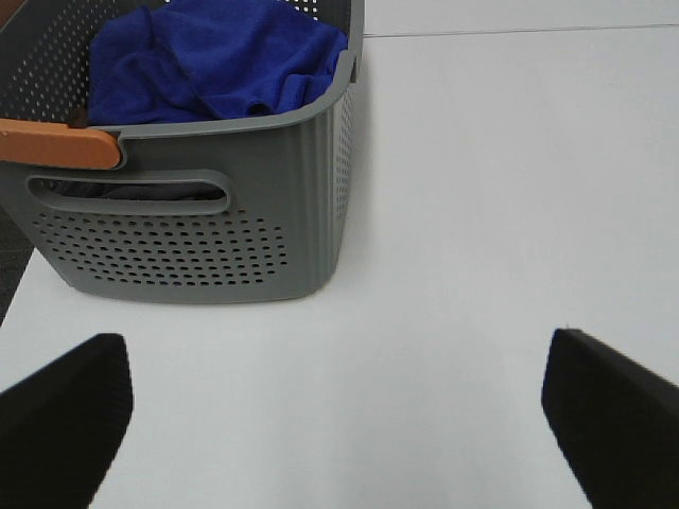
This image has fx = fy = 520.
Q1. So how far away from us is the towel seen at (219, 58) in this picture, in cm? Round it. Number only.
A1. 51

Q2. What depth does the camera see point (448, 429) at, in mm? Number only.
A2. 355

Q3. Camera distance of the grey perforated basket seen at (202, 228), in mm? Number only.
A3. 339

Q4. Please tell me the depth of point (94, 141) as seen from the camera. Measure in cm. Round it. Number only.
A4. 27

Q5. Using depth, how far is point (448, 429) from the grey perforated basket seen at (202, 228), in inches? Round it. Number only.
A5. 8

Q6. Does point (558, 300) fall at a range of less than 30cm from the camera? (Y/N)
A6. N

